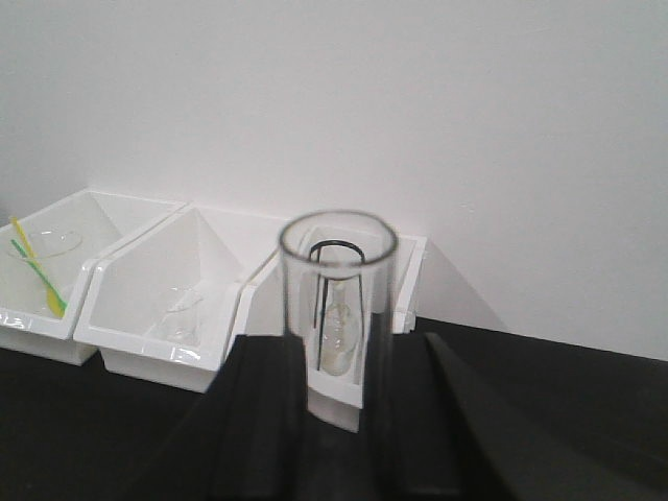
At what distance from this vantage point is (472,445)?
76 millimetres

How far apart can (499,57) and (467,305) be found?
0.293m

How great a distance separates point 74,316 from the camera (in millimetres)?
512

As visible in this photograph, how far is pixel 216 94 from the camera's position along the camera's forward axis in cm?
62.2

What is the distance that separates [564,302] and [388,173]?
0.255 metres

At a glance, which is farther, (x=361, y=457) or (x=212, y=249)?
(x=212, y=249)

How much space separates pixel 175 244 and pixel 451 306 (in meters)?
0.352

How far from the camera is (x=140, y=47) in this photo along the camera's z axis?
24.52 inches

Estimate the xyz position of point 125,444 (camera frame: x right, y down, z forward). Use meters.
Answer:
(-0.185, 0.186, 0.462)

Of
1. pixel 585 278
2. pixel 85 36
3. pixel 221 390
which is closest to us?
pixel 221 390

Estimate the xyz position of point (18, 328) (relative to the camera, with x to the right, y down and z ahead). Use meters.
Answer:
(-0.315, 0.094, 0.519)

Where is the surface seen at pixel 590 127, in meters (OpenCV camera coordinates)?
(0.261, -0.109, 0.533)

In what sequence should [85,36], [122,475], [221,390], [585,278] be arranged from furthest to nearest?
[85,36] → [585,278] → [122,475] → [221,390]

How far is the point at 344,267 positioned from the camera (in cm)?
11.4

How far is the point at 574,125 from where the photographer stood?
536 mm

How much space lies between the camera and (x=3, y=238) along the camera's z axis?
1.916ft

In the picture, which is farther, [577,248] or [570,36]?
[577,248]

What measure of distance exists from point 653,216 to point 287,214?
16.24 inches

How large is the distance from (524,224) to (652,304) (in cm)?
16.7

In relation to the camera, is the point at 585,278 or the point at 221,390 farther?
the point at 585,278

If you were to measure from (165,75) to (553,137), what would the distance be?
17.74 inches

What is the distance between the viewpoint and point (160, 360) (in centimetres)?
51.2

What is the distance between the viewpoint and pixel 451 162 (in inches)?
22.92
